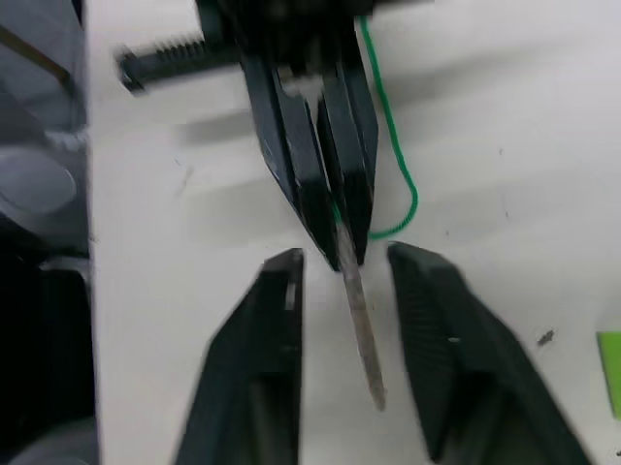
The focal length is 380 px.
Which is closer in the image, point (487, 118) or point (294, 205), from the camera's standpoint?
point (294, 205)

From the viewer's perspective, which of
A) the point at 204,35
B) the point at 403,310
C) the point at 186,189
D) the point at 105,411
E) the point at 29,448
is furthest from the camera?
the point at 29,448

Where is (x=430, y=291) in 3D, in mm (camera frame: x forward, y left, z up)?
(73, -23, -12)

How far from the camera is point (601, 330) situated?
0.440 ft

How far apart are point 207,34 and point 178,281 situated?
91 mm

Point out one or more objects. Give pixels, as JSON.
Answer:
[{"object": "lace", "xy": [404, 170]}]

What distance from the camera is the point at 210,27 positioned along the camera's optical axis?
0.112m

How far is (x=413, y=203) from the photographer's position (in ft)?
0.503

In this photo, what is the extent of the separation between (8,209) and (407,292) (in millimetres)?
334

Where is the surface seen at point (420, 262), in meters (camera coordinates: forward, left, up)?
(0.083, -0.024, -0.007)

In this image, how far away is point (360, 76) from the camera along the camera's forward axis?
0.371 ft

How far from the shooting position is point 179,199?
6.42 inches

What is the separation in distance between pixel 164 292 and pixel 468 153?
0.138 metres

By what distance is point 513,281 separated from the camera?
142 mm

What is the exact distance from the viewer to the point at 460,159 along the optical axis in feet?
0.524

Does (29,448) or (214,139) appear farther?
(29,448)

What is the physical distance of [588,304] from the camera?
137 millimetres

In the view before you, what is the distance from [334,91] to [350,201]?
3.3 centimetres
